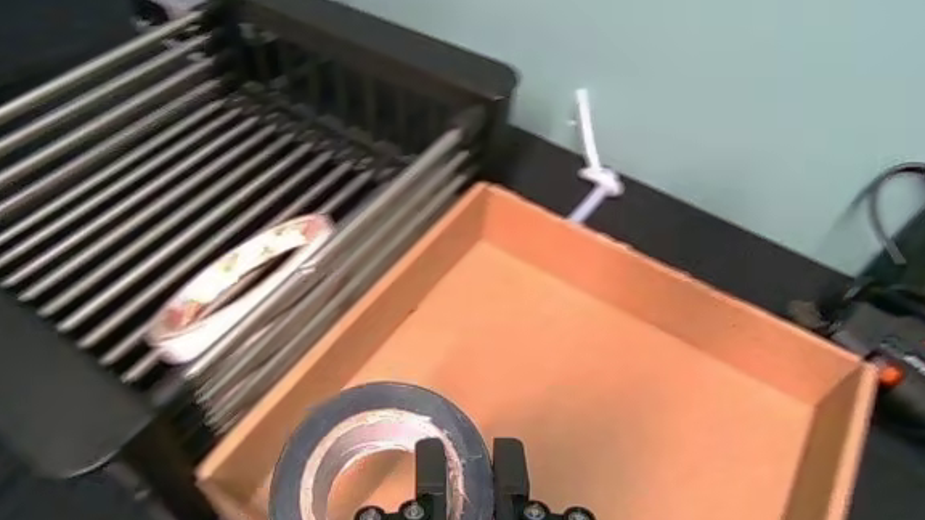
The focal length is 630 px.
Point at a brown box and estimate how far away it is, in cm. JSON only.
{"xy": [673, 410], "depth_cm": 29.3}
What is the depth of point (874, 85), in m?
0.298
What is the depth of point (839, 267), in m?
0.362
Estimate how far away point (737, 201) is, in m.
0.379
